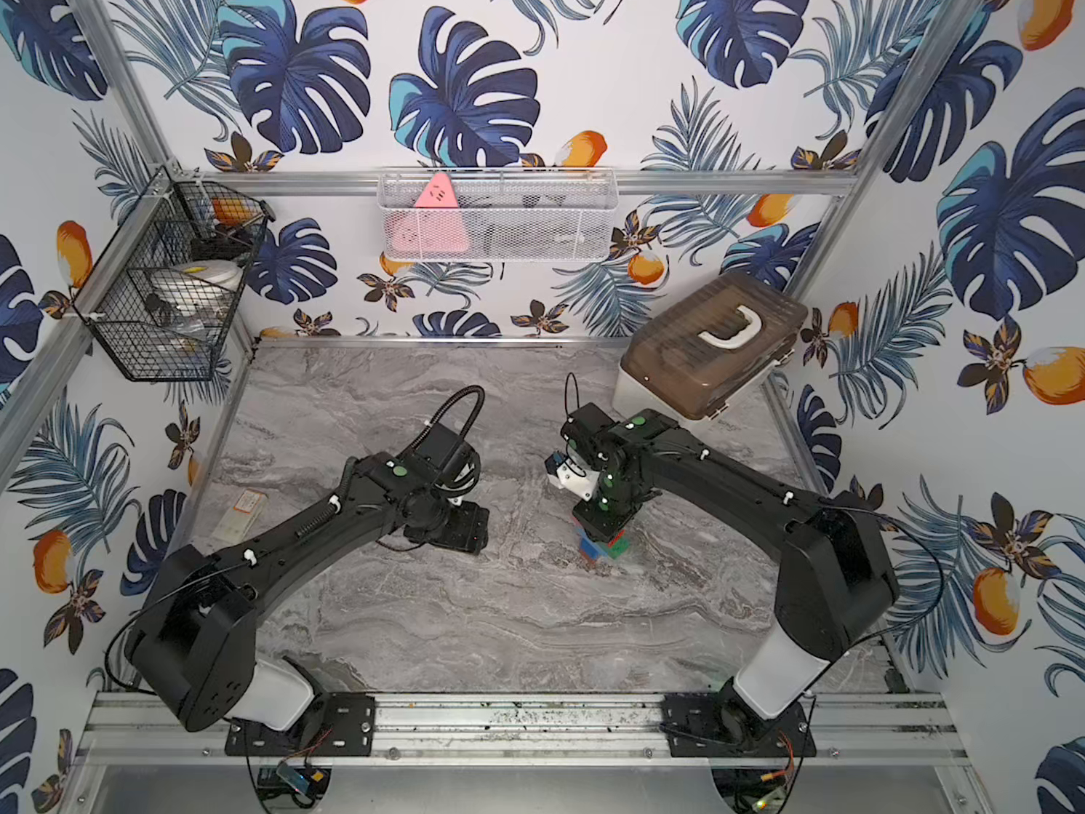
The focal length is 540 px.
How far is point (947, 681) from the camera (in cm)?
78.2
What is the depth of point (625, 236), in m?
1.069
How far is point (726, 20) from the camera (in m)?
0.774
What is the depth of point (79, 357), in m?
0.704
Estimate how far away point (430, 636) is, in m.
0.842
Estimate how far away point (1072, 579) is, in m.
0.604
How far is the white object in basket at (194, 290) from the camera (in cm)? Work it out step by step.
Actual span ≈ 11.9 cm
Endpoints: (153, 290), (234, 290)
Span in pixels = 234 - 153 = 81 px
Depth = focal length · actual span / span in pixels = 540 · 11.9 / 81 = 79.3 cm
